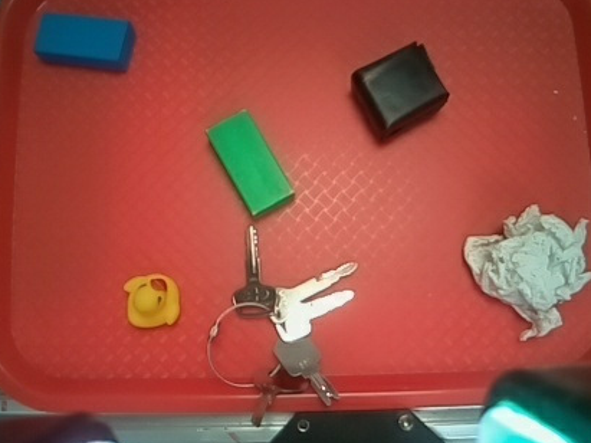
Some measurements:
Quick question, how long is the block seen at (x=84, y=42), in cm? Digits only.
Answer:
6.6
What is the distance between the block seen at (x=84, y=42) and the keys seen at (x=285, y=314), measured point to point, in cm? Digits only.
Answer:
22.0
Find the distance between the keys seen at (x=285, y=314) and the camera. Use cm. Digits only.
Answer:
29.0
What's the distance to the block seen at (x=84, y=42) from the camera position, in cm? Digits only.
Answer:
29.9
